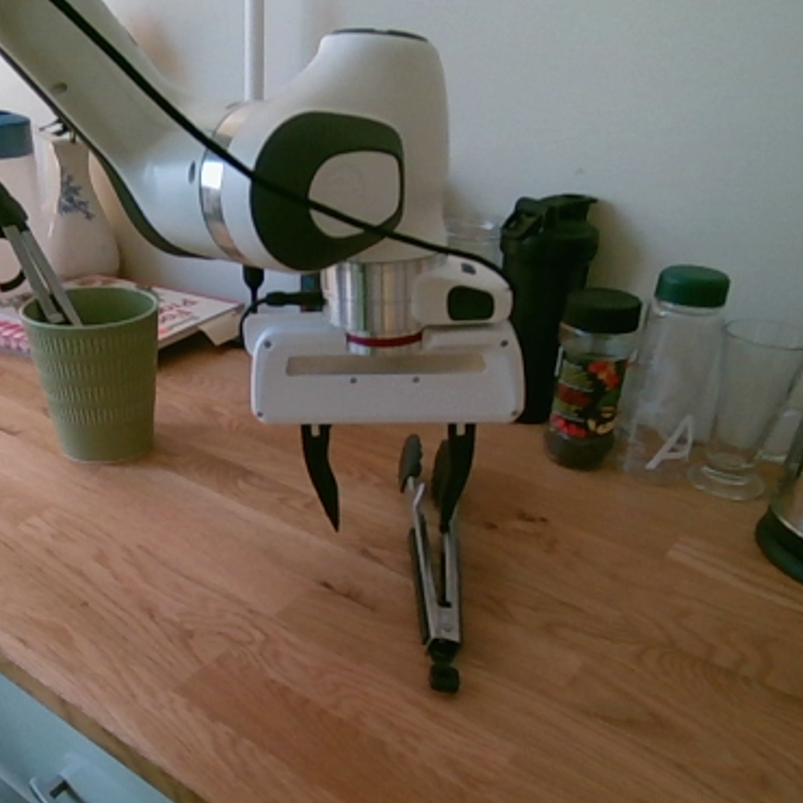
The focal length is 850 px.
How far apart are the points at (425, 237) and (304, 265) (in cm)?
10.2
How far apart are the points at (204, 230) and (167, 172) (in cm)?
4.3
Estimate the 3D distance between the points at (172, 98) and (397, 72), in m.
0.140
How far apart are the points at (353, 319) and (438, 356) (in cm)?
7.0
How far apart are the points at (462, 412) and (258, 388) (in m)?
0.149
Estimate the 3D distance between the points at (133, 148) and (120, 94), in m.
0.031
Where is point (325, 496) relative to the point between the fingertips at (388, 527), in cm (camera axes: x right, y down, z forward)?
-5.1, -2.4, -1.7
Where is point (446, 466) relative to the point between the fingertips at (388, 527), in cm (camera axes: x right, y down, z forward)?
3.9, -4.7, -4.5
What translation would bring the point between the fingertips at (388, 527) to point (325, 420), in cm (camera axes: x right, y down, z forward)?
-5.3, -8.0, -5.4
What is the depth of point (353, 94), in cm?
48.4
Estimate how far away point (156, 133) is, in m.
0.521
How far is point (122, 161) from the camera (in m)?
0.524
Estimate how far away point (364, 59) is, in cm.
48.9
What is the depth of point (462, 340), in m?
0.580
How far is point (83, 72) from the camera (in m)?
0.477
